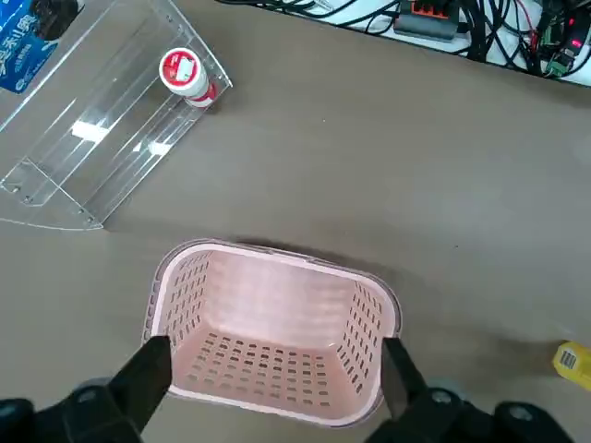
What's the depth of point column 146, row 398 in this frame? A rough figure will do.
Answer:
Approx. 118mm.
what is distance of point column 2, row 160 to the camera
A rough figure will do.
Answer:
Approx. 565mm.
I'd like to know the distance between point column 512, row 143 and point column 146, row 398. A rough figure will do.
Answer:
Approx. 647mm.
